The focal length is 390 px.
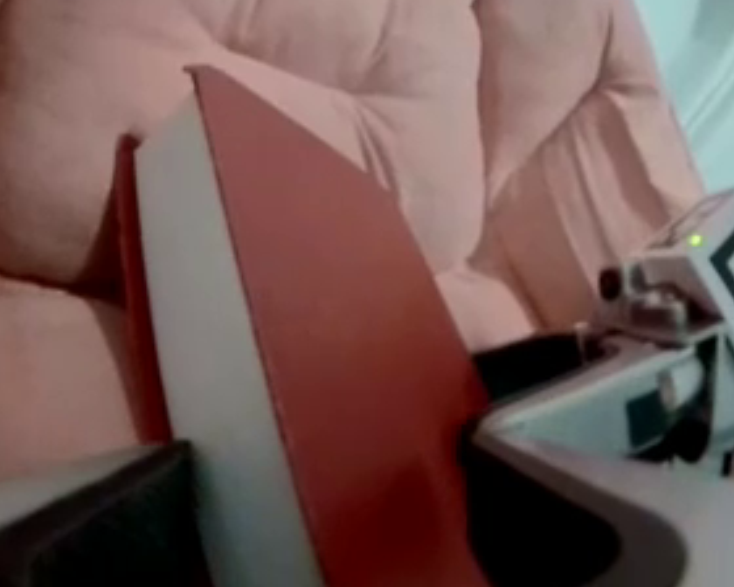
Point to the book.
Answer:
(339, 347)

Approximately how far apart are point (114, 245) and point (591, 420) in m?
0.175

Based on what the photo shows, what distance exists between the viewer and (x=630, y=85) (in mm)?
295

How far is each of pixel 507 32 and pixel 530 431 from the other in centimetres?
32.8

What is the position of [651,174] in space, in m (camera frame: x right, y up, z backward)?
(0.218, 0.085, -0.265)

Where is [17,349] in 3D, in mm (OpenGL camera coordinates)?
(-111, -21, -98)

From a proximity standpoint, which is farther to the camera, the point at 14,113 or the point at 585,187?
the point at 585,187

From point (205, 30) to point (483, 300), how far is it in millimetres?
256

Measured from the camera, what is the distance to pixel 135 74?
4.79 inches

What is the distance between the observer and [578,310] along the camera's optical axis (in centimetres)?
29.0

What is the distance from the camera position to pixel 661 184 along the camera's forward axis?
0.863 feet

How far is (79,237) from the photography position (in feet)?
0.378

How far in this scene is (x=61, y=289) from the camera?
121 millimetres

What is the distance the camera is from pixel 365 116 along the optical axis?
26.0cm

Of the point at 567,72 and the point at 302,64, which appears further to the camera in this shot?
the point at 567,72

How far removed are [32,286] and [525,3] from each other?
40.8 cm

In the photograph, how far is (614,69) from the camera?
11.69 inches

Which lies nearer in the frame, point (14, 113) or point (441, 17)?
point (14, 113)
